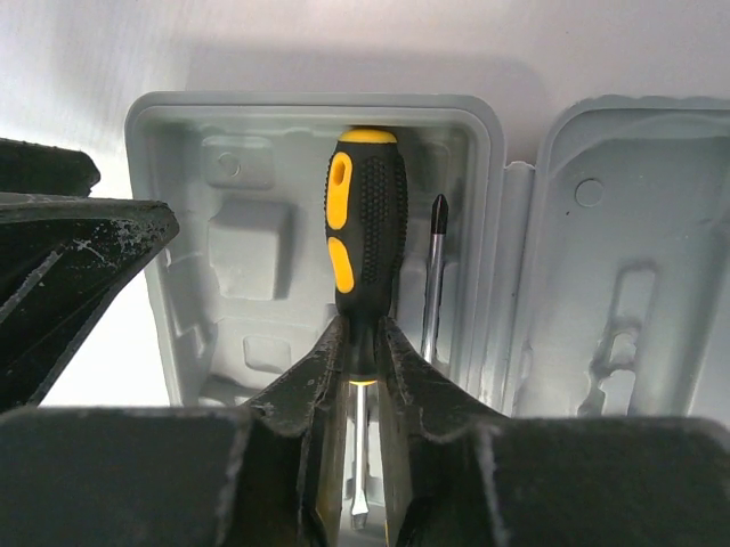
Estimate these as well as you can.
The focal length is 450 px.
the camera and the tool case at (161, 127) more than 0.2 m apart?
No

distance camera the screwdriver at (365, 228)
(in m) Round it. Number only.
0.13

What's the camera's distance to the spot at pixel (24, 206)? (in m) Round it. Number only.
0.10

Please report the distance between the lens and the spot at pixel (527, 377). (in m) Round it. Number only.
0.16

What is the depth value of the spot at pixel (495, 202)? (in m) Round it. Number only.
0.13

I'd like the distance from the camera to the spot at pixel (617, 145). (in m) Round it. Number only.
0.14

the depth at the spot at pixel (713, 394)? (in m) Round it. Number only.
0.14

